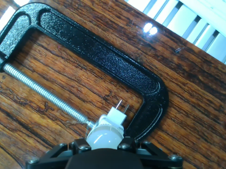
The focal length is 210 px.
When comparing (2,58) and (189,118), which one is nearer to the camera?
(2,58)

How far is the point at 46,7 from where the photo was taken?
34.8 cm

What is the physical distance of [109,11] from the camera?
1.191 feet

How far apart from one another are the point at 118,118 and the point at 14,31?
221mm

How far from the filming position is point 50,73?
1.177ft

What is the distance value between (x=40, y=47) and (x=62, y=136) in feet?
0.51

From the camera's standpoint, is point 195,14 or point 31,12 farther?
point 195,14

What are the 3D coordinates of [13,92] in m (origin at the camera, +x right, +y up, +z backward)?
(-0.168, -0.013, -0.357)

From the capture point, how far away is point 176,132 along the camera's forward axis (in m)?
0.36

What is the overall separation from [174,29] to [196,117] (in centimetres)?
15.4

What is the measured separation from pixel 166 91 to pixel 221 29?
0.14 m

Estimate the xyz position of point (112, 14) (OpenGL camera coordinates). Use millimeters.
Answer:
(0, 121, -363)

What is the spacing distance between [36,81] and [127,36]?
17.0cm

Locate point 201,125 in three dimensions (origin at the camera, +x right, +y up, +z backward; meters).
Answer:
(0.149, -0.069, -0.364)

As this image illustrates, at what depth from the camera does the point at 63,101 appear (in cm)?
34.1

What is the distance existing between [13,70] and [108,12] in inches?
7.24

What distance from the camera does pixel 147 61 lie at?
363mm

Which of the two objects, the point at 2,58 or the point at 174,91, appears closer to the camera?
the point at 2,58

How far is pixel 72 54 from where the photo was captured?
360 millimetres

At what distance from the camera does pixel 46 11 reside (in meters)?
0.35

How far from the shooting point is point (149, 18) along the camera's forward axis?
0.36 meters
